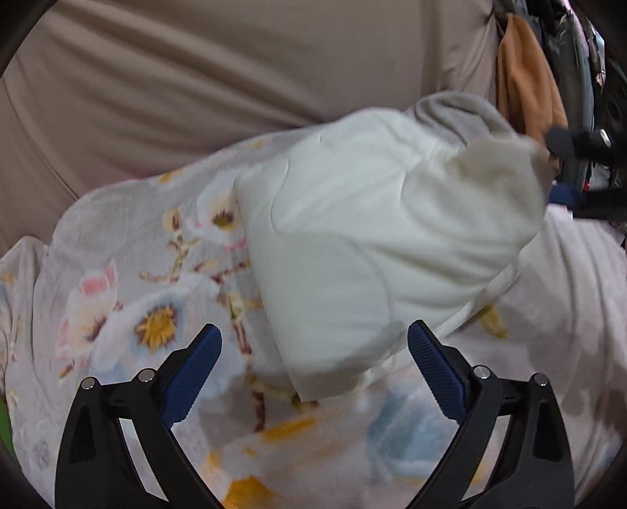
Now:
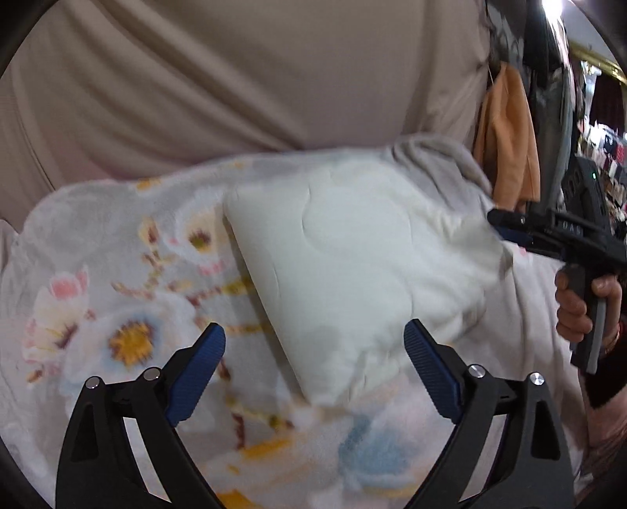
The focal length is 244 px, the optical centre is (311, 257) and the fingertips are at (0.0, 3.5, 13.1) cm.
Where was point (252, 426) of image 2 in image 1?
[274, 405]
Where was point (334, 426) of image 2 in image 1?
[364, 404]
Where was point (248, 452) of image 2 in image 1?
[268, 434]
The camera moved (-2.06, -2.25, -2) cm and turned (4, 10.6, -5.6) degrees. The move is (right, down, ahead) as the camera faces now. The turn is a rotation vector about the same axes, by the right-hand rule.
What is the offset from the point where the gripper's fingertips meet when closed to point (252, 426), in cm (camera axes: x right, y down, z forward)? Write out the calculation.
Same point in image 1: (274, 405)
Lens distortion: too large to triangulate
Depth ≈ 17.2 cm
Right of the camera ≈ -5.1 cm
Down from the camera ≈ 14.9 cm
Offset = (right, down, depth) - fingertips = (-5.1, 14.9, 17.2) - (0.0, 3.5, 13.1) = (-5.1, 11.4, 4.1) cm
Between the fingers? no
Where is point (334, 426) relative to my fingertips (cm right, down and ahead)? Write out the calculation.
Same point in image 1: (364, 404)
Lens distortion: large, but it mostly cancels out here
With the camera's turn undone = (364, 404) rotated by (-4, -10.6, 5.6) degrees = (304, 428)
Parallax in x = 304 - 334 = -30 px
Pixels from centre = 304 - 311 = -7 px
Depth = (focal length × move right - pixels from centre × move ahead) / parallax = (244 × (-2.06) - (-7) × (-2)) / (-30) = (-502.64 - 14) / (-30) = -516.64 / (-30) = 17.2 cm
Right of the camera ≈ 2.0 cm
Down from the camera ≈ 14.6 cm
Offset = (right, down, depth) - fingertips = (2.0, 14.6, 17.2) - (0.0, 3.5, 13.1) = (2.0, 11.1, 4.1) cm
Between the fingers? no
